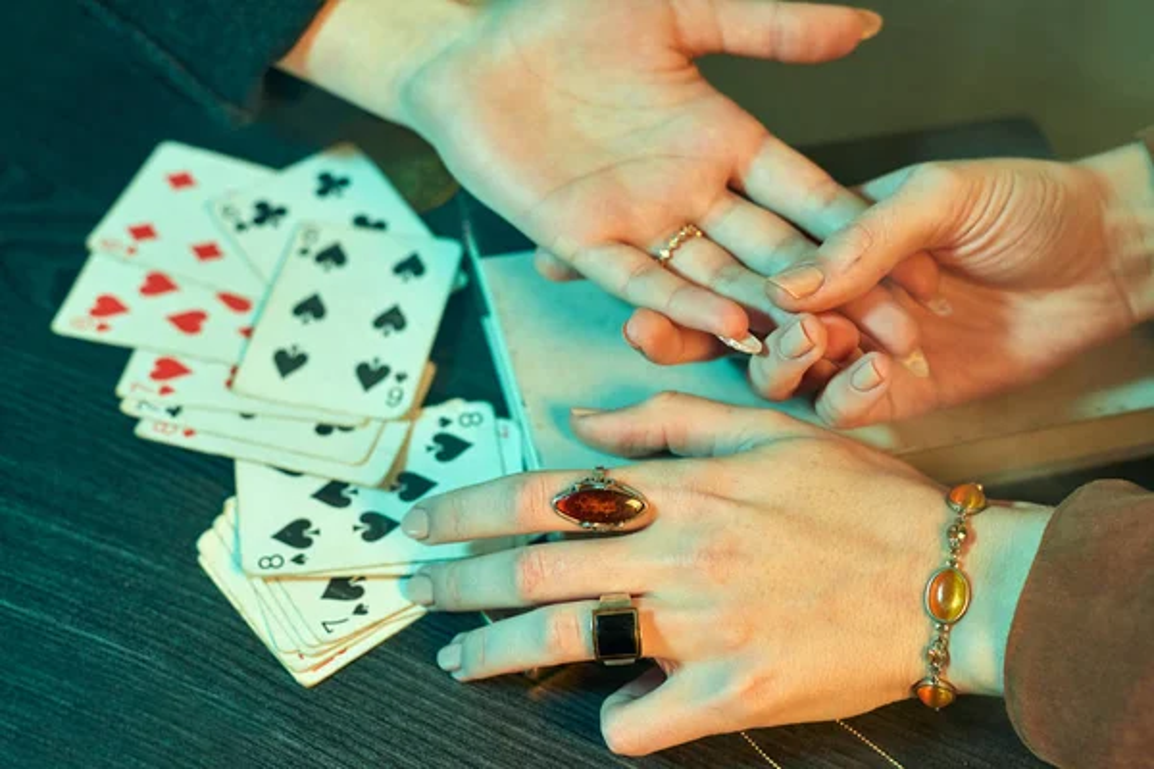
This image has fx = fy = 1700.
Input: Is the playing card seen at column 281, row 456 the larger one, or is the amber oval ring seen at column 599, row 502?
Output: The playing card
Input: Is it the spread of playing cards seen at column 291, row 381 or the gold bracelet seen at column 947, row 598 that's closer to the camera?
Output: The gold bracelet
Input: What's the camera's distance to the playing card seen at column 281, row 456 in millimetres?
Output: 574mm
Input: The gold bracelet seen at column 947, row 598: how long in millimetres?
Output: 66mm
